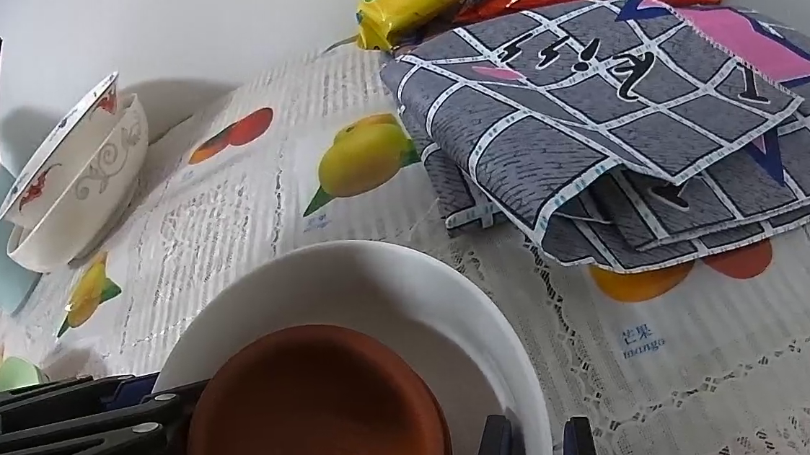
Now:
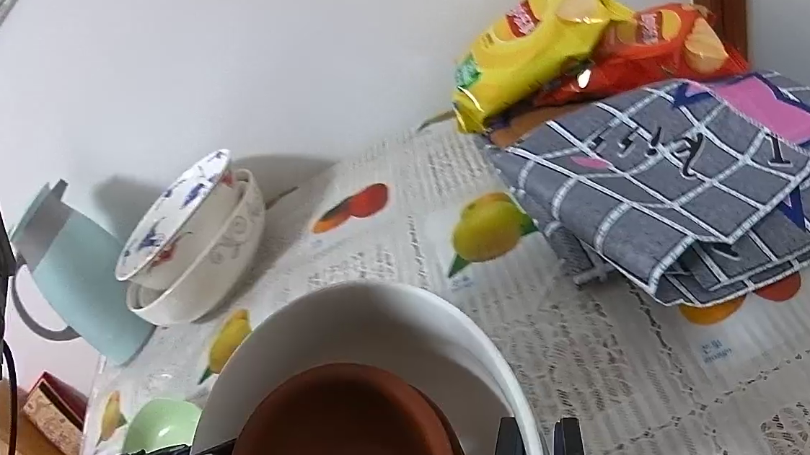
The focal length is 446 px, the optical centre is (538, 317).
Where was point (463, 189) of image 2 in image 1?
[349, 111]
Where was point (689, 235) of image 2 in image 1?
[610, 157]
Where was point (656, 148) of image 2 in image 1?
[588, 63]
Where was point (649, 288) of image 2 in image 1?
[536, 233]
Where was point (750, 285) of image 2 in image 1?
[701, 249]
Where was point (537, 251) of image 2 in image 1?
[415, 186]
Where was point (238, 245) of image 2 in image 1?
[107, 177]
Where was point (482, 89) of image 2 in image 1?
out of view
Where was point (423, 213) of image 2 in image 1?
[298, 137]
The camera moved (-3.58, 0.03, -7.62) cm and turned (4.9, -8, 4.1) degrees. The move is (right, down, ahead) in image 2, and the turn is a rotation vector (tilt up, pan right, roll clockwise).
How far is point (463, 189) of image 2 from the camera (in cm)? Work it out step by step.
Same point in image 1: (349, 111)
Lens distortion: too large to triangulate
Estimated depth ≈ 36.7 cm
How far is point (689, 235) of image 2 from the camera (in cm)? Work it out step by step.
Same point in image 1: (610, 157)
Lens distortion: too large to triangulate
Estimated depth ≈ 20.0 cm
